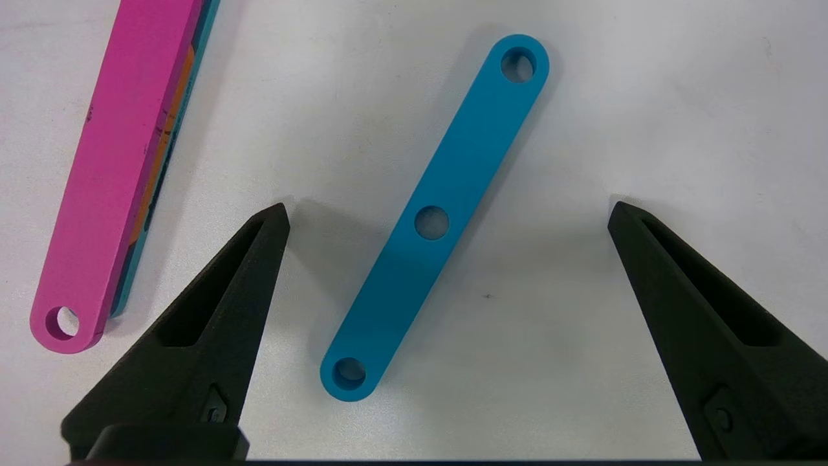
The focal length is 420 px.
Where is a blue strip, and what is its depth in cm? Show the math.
Position in the image: (435, 221)
Edges: (337, 397), (533, 38)
Size in pixels = √((533 − 337)² + (397 − 38)²) = 409 px
True size ≈ 11.8 cm
Distance from the camera = focal length × true size / size in pixels = 420 × 11.8 / 409 = 12.1 cm
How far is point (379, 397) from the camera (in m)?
0.13
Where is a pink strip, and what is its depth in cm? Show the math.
Position in the image: (117, 175)
Edges: (74, 159), (147, 181)
Size in pixels = √((147 − 74)² + (181 − 159)²) = 76 px
True size ≈ 2.0 cm
Distance from the camera = focal length × true size / size in pixels = 420 × 2.0 / 76 = 11.1 cm
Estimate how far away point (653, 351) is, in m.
0.13
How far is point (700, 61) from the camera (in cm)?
12.9
